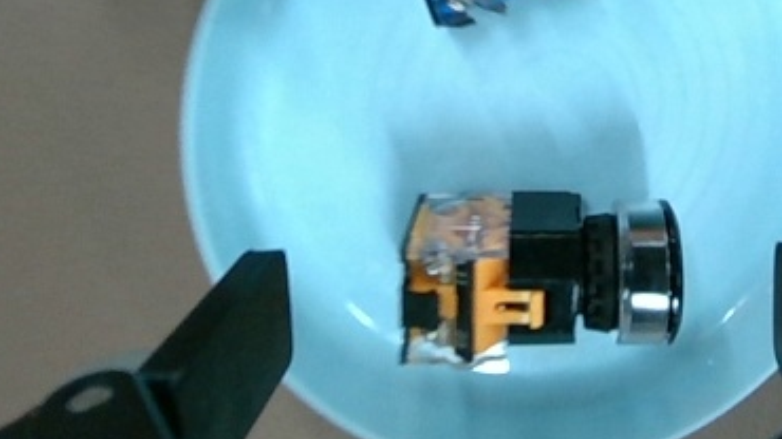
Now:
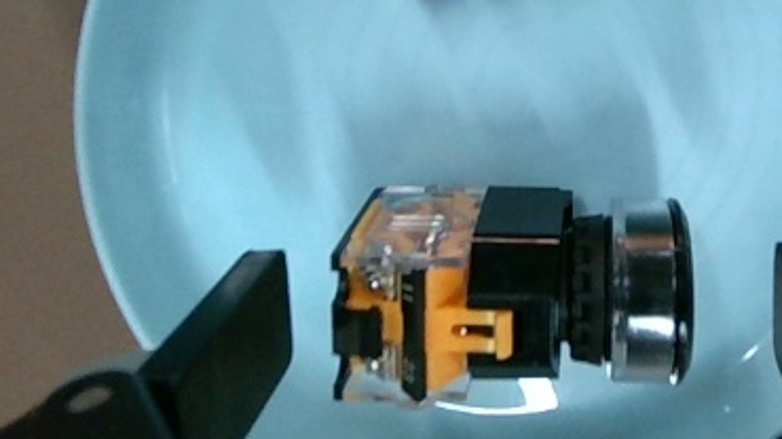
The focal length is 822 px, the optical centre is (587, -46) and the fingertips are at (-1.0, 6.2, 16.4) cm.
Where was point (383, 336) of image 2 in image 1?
[440, 313]
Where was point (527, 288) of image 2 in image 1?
[554, 273]
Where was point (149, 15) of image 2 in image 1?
[238, 57]
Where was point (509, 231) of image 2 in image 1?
[537, 228]
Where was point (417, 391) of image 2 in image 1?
[467, 355]
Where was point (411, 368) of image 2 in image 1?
[463, 337]
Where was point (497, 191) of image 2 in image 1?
[521, 195]
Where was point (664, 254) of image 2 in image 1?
[660, 244]
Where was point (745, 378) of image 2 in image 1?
[722, 339]
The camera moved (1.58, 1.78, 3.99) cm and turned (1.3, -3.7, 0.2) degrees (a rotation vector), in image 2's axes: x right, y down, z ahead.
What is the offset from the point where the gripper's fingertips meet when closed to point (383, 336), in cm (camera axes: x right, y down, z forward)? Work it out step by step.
In image 1: (440, 313)
Lens distortion: small
Without the rotation = (440, 313) rotated by (-1.3, 3.7, -0.2) degrees = (494, 332)
Shift in x = 494 - 383 = 111 px
Pixels from centre = 494 - 587 = -93 px
Depth = (focal length · move right - pixels from centre · move ahead) / shift = (822 · 1.58 - (-93) · 3.99) / 111 = (1298.76 - (-371.07)) / 111 = 1669.83 / 111 = 15.0 cm
Right of the camera ≈ -3.8 cm
Down from the camera ≈ 7.1 cm
From the fingertips = (right, down, depth) - fingertips = (-3.8, 7.1, 15.0) - (-1.0, 6.2, 16.4) = (-2.8, 0.9, -1.4) cm
Between the fingers? maybe
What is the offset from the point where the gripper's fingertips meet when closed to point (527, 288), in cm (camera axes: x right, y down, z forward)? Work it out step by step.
In image 1: (554, 273)
Lens distortion: small
Without the rotation = (554, 273) rotated by (-1.3, 3.7, -0.2) degrees = (608, 295)
Shift in x = 608 - 527 = 81 px
Pixels from centre = 608 - 587 = 21 px
Depth = (focal length · move right - pixels from centre · move ahead) / shift = (822 · 1.58 - 21 · 3.99) / 81 = (1298.76 - 83.79) / 81 = 1214.97 / 81 = 15.0 cm
Right of the camera = (x - centre x) · depth / focal length = (527 - 587) · 15.0 / 822 = -1.1 cm
Down from the camera = (y - centre y) · depth / focal length = (288 - (-46)) · 15.0 / 822 = 6.1 cm
From the fingertips = (right, down, depth) - fingertips = (-1.1, 6.1, 15.0) - (-1.0, 6.2, 16.4) = (-0.1, -0.1, -1.4) cm
Between the fingers? yes
